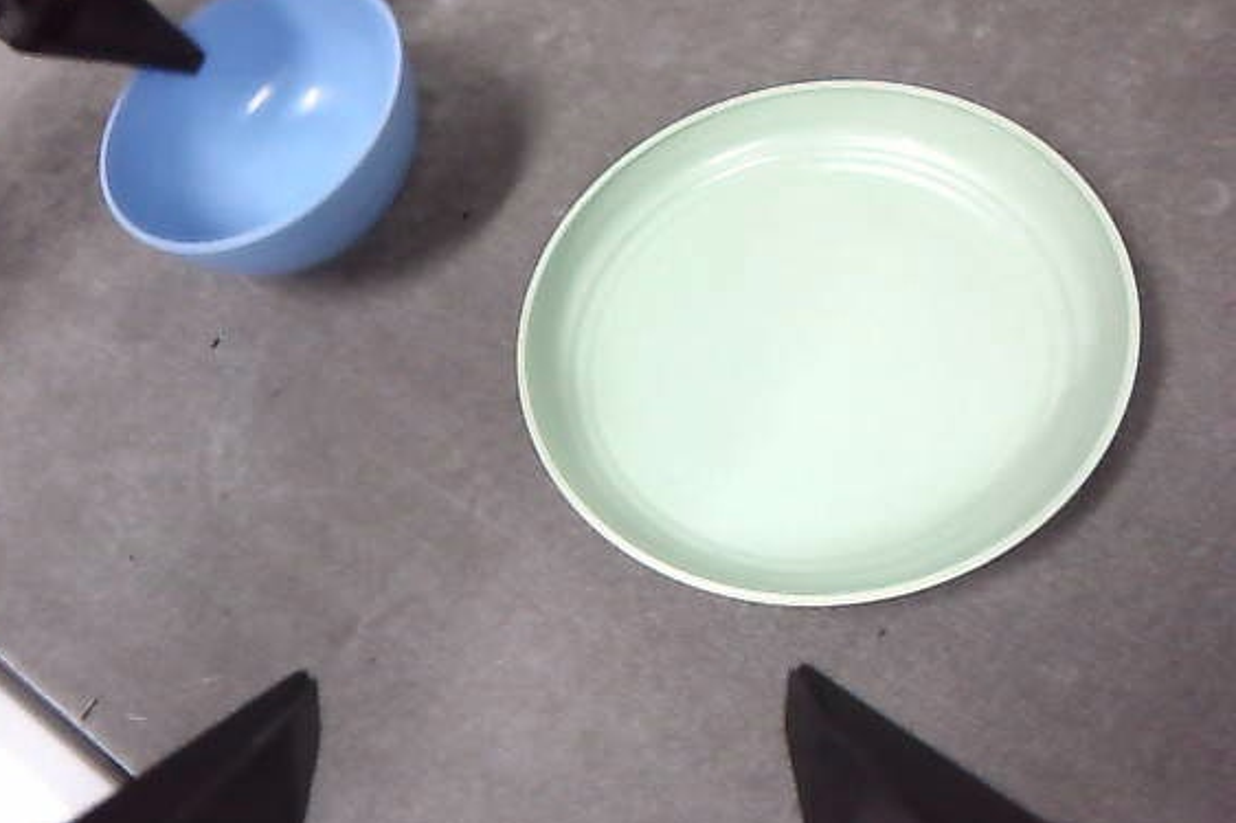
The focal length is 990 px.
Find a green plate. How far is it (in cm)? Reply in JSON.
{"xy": [830, 336], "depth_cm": 35.0}
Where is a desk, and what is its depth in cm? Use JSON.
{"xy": [383, 512], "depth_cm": 37.6}
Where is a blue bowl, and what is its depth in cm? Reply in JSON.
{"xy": [260, 126], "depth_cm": 46.1}
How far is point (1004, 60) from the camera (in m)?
0.383
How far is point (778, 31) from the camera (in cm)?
41.7
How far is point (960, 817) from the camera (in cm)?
8.5
